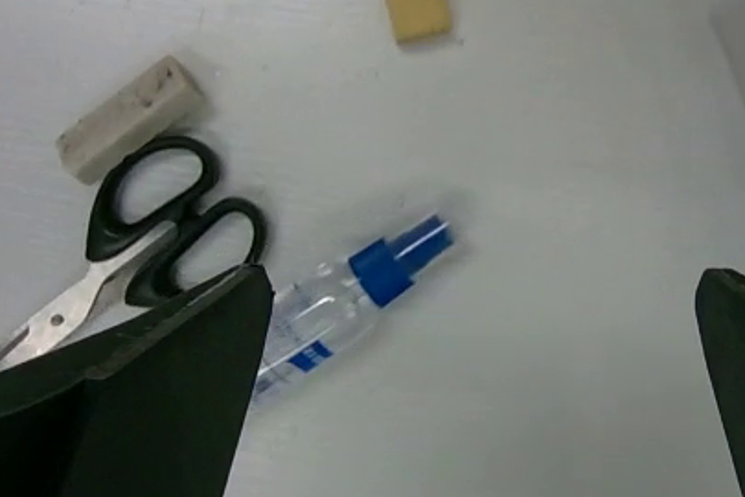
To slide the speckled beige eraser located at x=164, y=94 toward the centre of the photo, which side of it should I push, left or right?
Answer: left
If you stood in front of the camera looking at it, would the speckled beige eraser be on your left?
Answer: no
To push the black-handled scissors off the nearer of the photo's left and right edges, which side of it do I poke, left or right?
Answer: right
